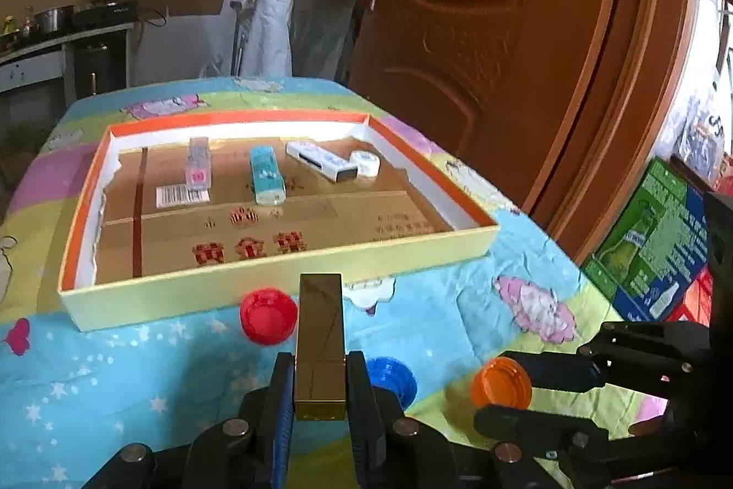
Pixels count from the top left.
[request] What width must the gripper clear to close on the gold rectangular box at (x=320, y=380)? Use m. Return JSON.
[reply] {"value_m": 0.017}
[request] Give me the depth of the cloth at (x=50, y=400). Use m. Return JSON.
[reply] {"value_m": 0.117}
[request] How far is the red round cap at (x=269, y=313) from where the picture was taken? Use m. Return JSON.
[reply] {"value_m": 0.175}
